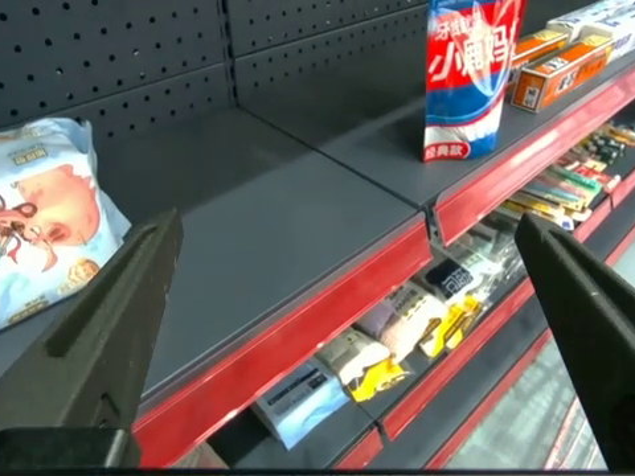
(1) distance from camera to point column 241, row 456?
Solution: 63.3 cm
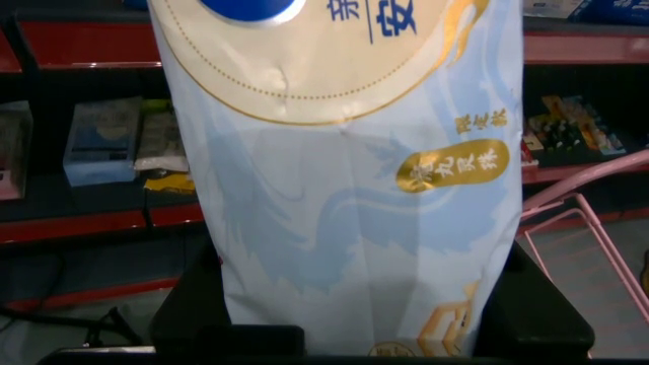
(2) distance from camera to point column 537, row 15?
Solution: 43.5 cm
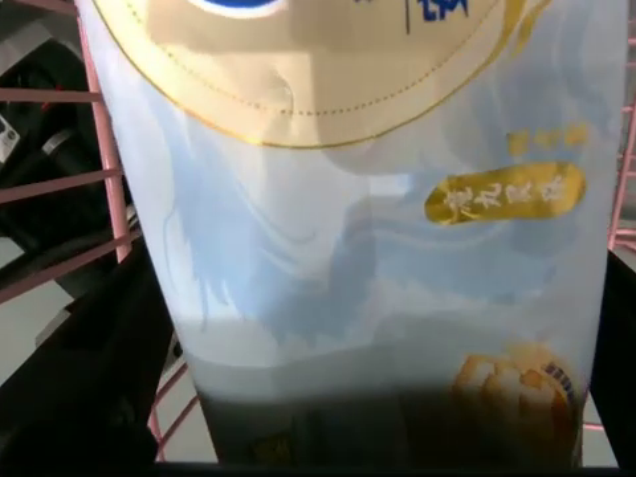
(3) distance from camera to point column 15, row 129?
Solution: 66.8 cm
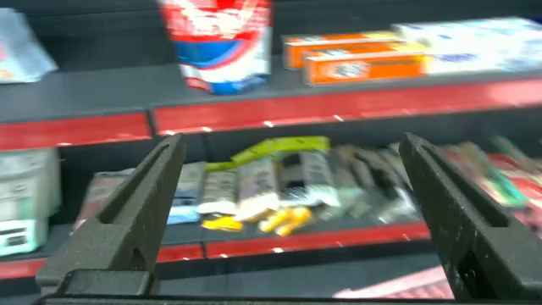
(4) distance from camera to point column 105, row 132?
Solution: 42.8 cm
